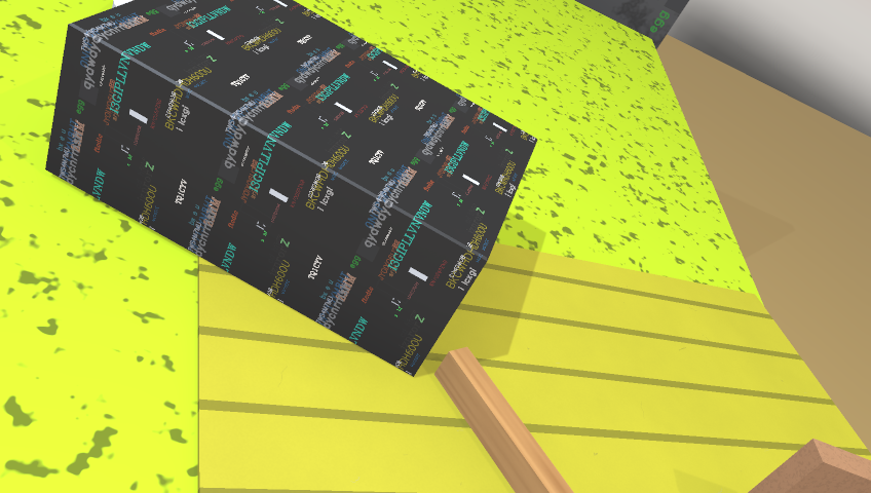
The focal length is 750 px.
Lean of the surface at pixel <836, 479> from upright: 0 deg
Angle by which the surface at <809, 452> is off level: 90 deg
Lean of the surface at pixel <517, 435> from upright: 89 deg
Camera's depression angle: 34 deg
